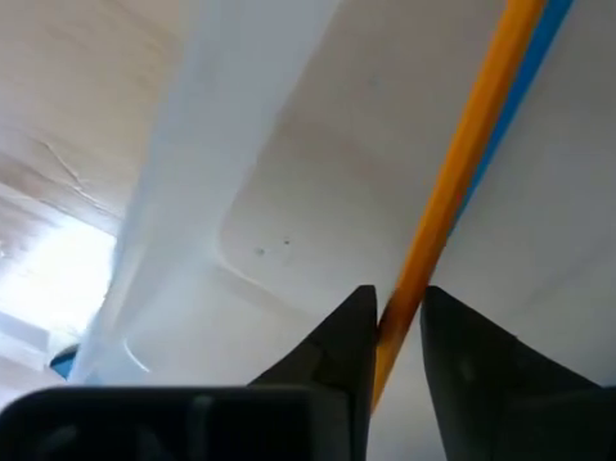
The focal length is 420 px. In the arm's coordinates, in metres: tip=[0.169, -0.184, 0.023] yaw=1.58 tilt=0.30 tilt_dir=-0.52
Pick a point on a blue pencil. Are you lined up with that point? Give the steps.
Blue pencil: at (526, 67)
Spot straight below the gripper: (405, 307)
Offset right in the image ≈ 0.025 m
Offset up in the image ≈ 0.053 m
Image right, in the arm's axes = (cos(yaw), sin(yaw)) = (cos(1.58), sin(1.58)) = (-0.009, 1.000)
Image up, in the arm's axes = (-sin(yaw), cos(yaw)) = (-1.000, -0.009)
Move = offset right · image right + offset up · image up = 0.025 · (-0.009, 1.000) + 0.053 · (-1.000, -0.009) = (-0.053, 0.025) m
Goal = tip + move = (0.169, -0.184) + (-0.053, 0.025) = (0.116, -0.159) m
Length of the move = √((-0.053)² + 0.025²) = 0.059 m
Lined up (within 0.02 m)? 0.059 ≥ 0.02, so no
